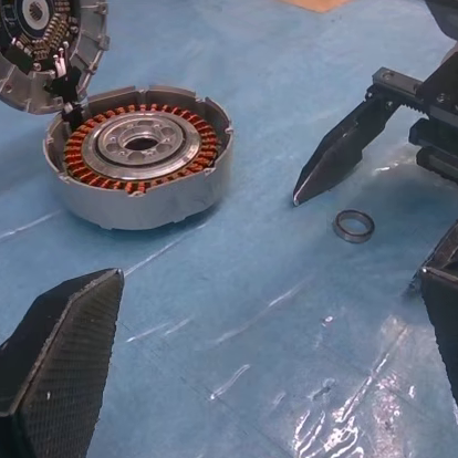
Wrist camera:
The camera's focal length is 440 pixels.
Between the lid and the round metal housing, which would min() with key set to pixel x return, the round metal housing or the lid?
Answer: the lid
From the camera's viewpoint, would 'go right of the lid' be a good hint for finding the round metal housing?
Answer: yes
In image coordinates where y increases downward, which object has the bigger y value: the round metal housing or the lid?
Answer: the round metal housing
